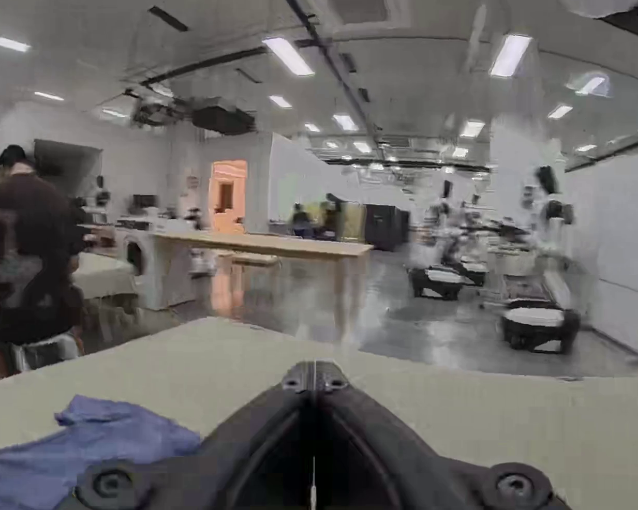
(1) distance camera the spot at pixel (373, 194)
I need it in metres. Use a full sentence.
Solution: Measured from the camera, the spot at pixel (373, 194) is 8.424 m away.
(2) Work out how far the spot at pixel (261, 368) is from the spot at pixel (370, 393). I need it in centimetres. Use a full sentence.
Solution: Between the spot at pixel (261, 368) and the spot at pixel (370, 393), the distance is 35.8 cm.
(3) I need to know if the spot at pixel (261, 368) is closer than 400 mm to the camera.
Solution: no
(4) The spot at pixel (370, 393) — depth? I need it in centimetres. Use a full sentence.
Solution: The range from the camera to the spot at pixel (370, 393) is 78.9 cm.
